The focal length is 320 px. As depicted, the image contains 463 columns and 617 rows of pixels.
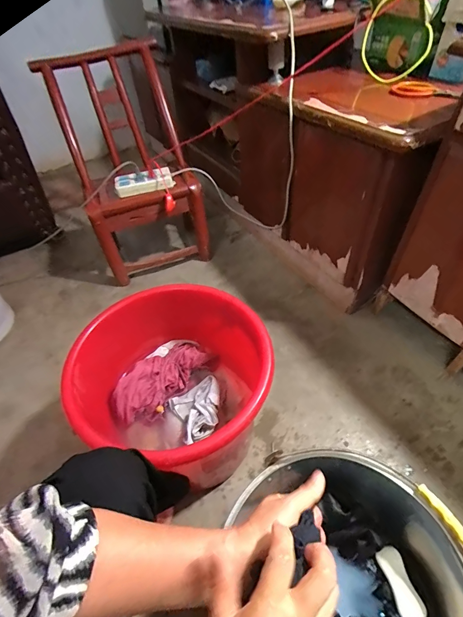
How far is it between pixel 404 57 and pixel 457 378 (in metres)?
0.875

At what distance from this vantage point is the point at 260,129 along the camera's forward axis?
1.125 meters

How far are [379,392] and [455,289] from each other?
1.042 ft

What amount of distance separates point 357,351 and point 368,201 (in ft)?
1.381

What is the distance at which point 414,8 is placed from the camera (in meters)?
0.760

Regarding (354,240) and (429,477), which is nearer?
(429,477)

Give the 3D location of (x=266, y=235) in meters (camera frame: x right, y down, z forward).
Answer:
(0.137, -0.286, 1.271)

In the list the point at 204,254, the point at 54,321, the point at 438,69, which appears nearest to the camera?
the point at 438,69

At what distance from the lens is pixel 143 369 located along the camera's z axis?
2.228 feet

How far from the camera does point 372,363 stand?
910 mm

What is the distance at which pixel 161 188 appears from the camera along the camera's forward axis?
3.557 feet

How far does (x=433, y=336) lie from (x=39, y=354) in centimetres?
122.8

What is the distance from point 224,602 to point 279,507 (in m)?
0.097

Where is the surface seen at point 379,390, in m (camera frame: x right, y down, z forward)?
(0.399, 0.221, 0.857)

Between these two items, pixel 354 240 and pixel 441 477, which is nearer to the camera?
pixel 441 477

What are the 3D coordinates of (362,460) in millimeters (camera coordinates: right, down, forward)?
(197, 229, 476)

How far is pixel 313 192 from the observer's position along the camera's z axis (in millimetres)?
1026

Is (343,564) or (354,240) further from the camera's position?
(354,240)

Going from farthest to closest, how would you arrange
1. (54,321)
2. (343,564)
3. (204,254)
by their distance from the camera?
(204,254) > (54,321) > (343,564)

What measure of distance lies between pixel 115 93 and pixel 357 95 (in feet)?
2.537

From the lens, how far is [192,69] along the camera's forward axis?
54.49 inches

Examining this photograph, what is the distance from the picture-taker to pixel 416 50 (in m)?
0.818

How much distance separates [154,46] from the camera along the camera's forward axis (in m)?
1.158
